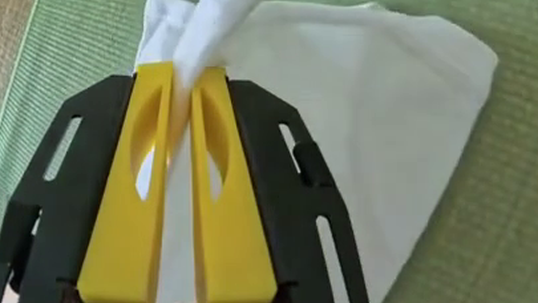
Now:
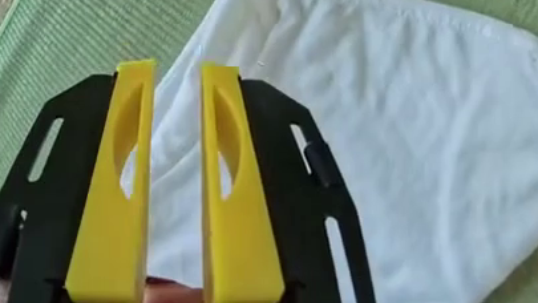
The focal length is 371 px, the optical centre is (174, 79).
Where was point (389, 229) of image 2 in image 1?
hidden
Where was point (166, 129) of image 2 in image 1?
hidden
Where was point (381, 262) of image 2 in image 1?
hidden
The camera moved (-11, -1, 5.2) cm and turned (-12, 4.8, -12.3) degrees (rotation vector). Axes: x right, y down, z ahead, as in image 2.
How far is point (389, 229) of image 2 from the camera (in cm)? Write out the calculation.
Match in image 1: hidden, so can't triangulate
Depth ≈ 23.9 cm
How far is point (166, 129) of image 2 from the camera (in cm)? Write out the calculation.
Match in image 1: hidden, so can't triangulate
Depth ≈ 33.7 cm
